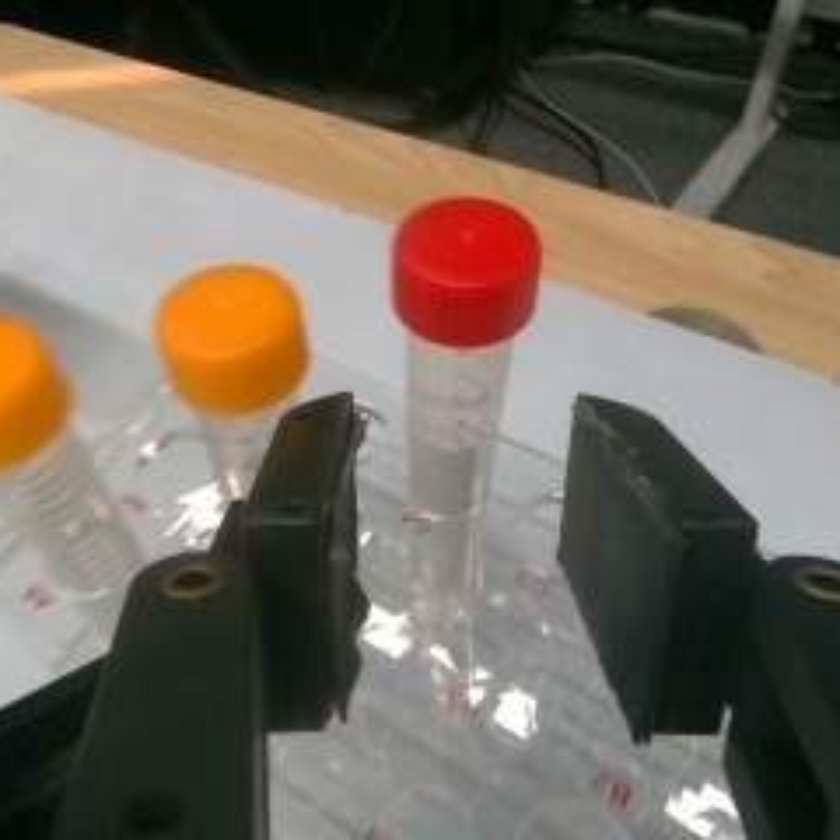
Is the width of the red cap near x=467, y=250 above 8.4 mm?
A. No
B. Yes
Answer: B
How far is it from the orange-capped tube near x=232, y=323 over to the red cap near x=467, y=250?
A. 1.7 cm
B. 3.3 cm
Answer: B
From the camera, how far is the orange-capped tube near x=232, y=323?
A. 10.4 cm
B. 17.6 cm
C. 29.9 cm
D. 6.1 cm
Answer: A
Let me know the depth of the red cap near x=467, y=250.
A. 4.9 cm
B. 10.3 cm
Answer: B
